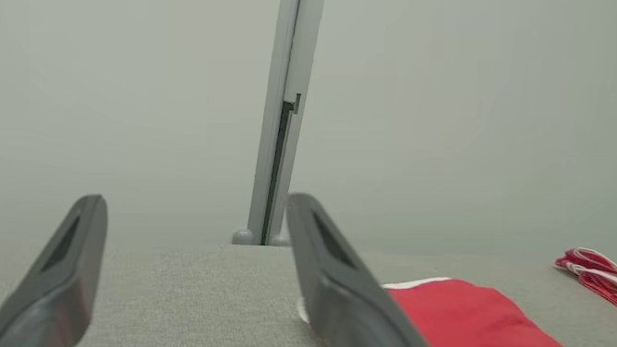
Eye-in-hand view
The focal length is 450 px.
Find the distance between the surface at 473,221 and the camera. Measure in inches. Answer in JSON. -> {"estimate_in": 37.5}
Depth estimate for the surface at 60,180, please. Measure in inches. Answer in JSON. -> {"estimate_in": 27.7}
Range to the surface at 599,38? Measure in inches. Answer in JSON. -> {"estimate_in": 34.8}
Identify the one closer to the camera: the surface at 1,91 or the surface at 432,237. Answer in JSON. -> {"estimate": "surface at 1,91"}
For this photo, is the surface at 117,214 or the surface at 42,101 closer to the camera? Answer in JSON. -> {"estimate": "surface at 42,101"}
